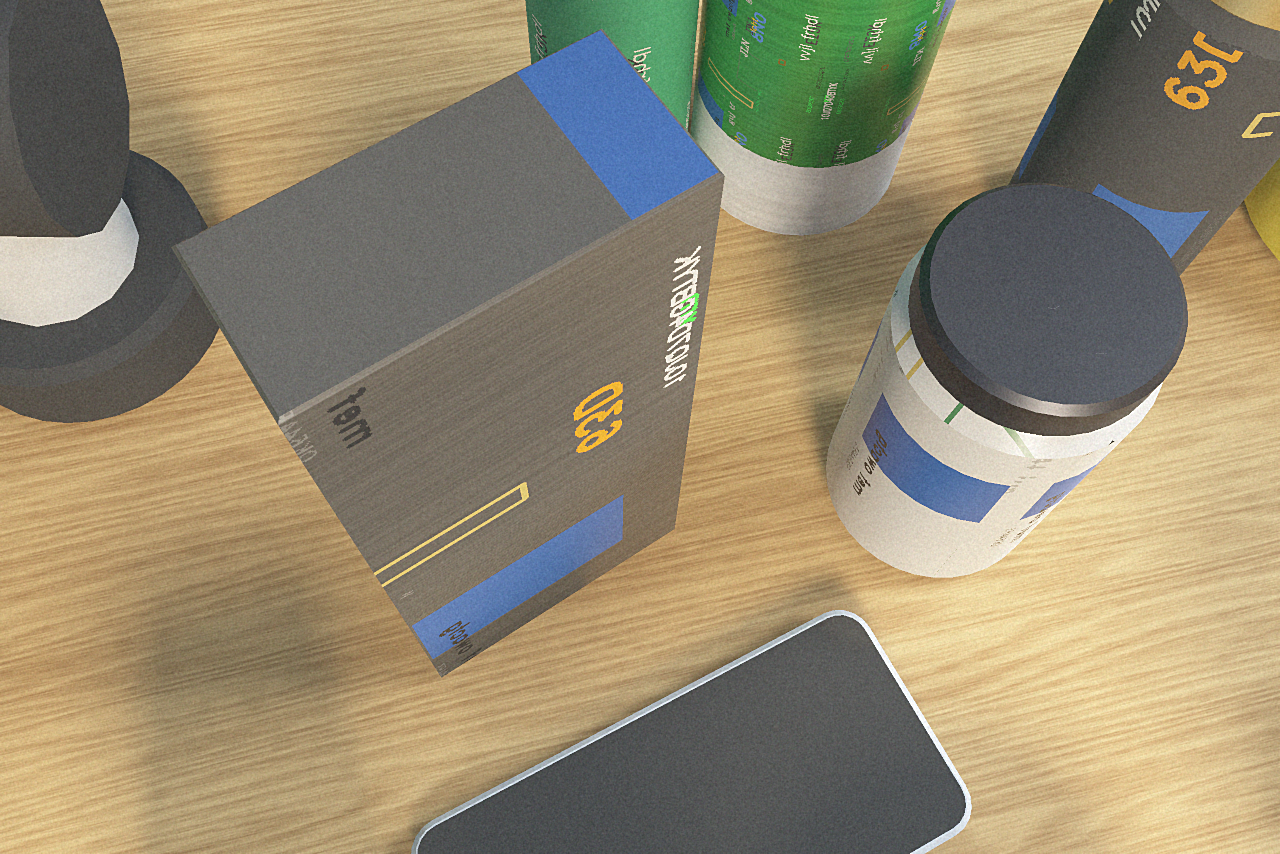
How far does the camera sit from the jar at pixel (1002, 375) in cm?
26.3
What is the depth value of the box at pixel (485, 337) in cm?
20.0
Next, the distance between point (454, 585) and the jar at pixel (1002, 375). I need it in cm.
14.0
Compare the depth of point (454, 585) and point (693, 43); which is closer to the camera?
point (454, 585)
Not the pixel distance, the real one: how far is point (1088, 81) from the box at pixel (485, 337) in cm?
22.7
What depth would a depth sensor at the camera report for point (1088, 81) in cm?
34.3
